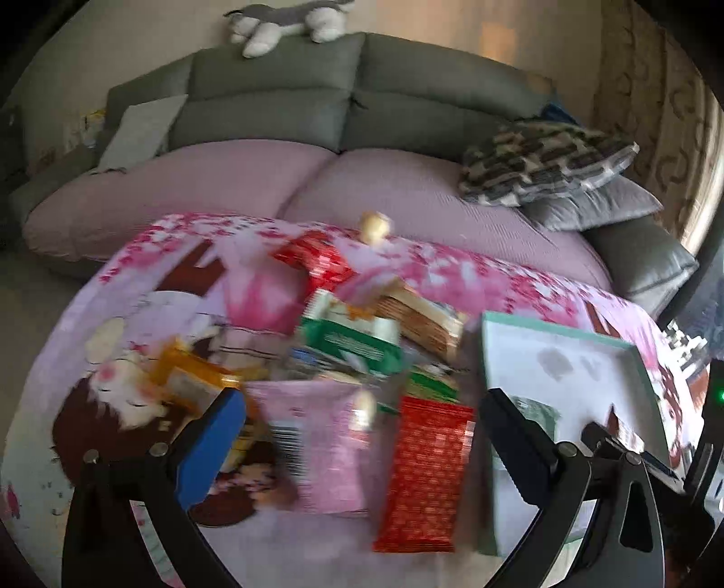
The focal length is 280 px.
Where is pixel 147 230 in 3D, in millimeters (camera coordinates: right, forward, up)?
(-352, 344, 134)

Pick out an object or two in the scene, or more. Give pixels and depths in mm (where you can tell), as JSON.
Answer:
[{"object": "pink packet", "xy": [316, 443], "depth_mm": 136}, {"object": "orange packet", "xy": [190, 375], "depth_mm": 171}, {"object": "plush toy", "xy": [289, 22]}, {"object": "green packet", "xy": [357, 343], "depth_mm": 199}, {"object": "red patterned packet", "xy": [425, 471], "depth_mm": 170}, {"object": "pink cartoon tablecloth", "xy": [113, 326]}]

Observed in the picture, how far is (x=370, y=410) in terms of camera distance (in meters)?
0.199

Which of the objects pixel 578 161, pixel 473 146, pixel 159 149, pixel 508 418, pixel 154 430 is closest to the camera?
pixel 508 418

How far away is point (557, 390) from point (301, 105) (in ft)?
3.429

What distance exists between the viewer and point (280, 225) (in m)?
0.396

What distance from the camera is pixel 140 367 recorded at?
7.91 inches

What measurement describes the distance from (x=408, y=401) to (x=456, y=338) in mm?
86

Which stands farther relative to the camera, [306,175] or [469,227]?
[306,175]

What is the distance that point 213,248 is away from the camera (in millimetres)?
330

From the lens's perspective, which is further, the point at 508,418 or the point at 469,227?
the point at 469,227

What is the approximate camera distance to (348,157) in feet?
2.385

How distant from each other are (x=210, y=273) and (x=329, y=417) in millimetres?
245

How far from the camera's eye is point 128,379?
19.0 centimetres

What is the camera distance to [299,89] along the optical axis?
0.744m

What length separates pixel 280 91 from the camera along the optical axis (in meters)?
0.743

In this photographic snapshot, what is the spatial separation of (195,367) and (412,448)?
0.168 metres

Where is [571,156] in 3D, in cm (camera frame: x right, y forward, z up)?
(40.6, 35.6, 29.9)
